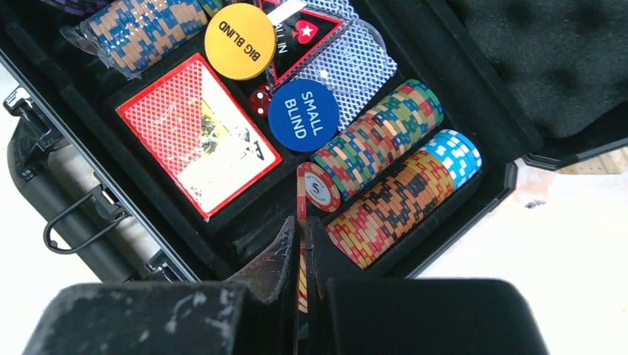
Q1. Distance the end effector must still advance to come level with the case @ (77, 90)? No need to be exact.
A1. Around 8 centimeters to go.

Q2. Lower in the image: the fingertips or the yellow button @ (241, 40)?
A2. In the image, the fingertips appear lower than the yellow button @ (241, 40).

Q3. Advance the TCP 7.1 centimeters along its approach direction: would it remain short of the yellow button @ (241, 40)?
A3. Yes.

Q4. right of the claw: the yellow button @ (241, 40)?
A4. No.

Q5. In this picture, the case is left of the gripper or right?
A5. Should be left.

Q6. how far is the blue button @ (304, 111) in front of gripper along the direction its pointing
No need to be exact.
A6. The blue button @ (304, 111) is 9 centimeters ahead.

